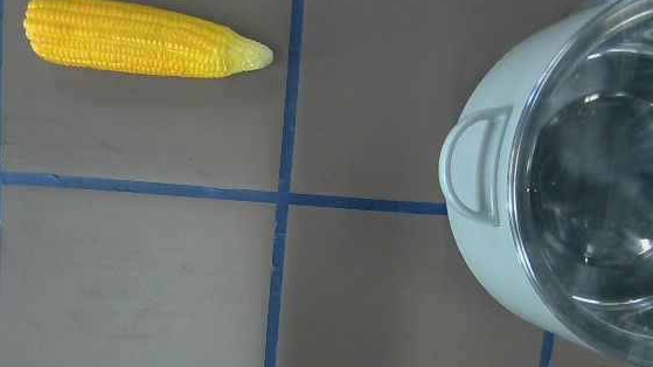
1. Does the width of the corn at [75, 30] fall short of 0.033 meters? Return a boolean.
false
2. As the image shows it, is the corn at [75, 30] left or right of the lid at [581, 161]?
left
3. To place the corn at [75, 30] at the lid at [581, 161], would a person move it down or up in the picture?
down
